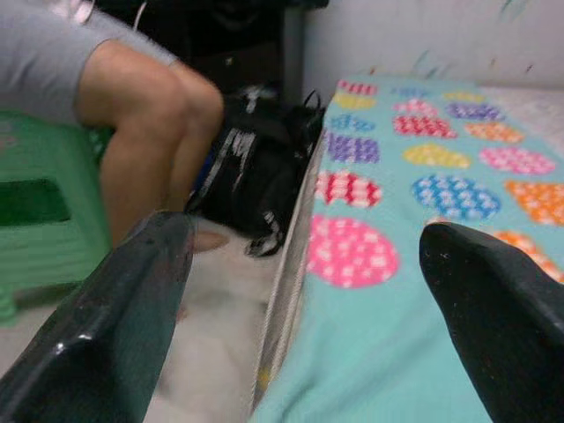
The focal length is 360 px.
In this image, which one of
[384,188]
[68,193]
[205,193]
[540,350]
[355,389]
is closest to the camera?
[540,350]

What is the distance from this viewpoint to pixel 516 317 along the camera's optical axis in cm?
6.4

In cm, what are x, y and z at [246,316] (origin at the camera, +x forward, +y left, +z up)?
(87.6, 9.6, -25.8)

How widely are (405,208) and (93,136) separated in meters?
0.602

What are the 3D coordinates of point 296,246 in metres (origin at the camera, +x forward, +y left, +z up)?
(0.473, -0.015, -0.046)

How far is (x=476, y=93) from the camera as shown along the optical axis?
44.68 inches

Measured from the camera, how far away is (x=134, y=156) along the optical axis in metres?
0.629

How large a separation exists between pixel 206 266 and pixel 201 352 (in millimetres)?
283

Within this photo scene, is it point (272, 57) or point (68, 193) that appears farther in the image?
point (272, 57)

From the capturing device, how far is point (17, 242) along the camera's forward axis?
801 millimetres

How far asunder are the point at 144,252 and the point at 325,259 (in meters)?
0.348

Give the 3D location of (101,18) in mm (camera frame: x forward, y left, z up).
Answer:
(757, 391, 411)

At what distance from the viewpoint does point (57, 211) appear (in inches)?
31.83

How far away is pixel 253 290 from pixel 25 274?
1.778 ft

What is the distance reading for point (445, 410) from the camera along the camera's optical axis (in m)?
0.259

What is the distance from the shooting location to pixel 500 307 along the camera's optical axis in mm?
69

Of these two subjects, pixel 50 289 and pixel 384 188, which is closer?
pixel 384 188

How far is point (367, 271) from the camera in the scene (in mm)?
394

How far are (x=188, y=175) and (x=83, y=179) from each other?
22.6 cm

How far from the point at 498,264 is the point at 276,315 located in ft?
1.092

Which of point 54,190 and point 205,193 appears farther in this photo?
point 205,193

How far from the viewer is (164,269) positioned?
3.03 inches

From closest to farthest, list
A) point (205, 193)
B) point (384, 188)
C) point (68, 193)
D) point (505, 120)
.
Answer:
point (384, 188), point (68, 193), point (505, 120), point (205, 193)
